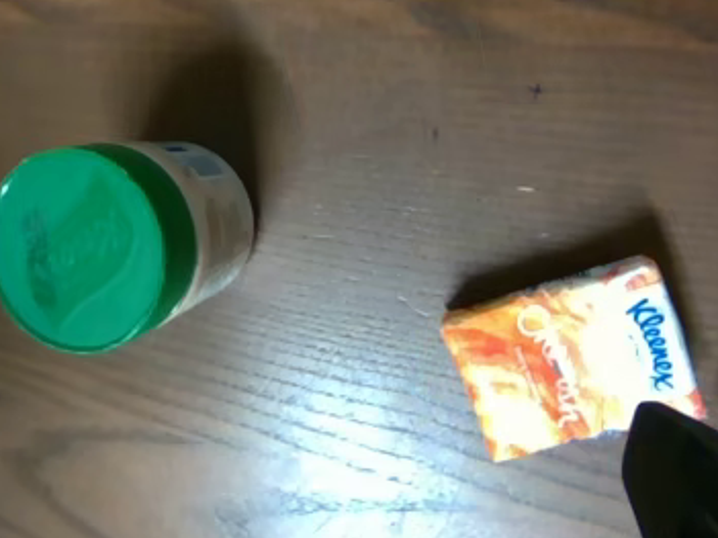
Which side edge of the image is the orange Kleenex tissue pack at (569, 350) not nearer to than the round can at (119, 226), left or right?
left
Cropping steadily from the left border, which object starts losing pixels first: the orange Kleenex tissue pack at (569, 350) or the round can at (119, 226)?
the round can
